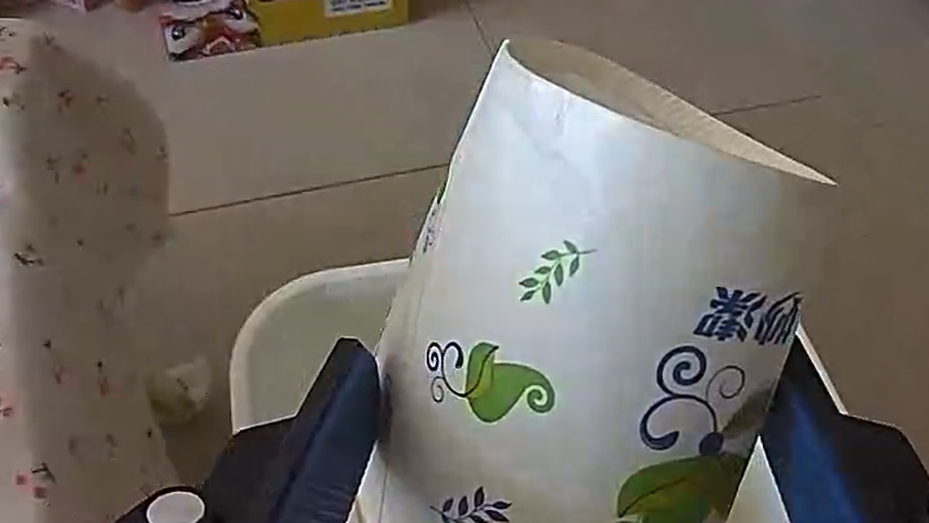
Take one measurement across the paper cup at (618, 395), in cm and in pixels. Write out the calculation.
Actual size ≈ 5.3 cm
Opposite edges: (392, 315), (754, 443)
Apparent size = sqrt((754 - 392)^2 + (443 - 315)^2) = 384 px
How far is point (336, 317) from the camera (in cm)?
30.5
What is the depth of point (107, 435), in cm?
23.6
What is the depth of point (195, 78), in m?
0.765
